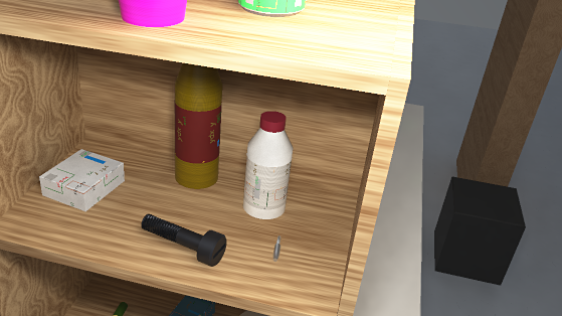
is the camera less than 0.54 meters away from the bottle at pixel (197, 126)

No

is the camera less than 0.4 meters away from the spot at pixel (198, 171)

No

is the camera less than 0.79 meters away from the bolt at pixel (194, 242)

Yes

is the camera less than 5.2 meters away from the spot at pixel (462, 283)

Yes

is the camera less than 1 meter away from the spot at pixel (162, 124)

Yes

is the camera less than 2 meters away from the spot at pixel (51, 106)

Yes

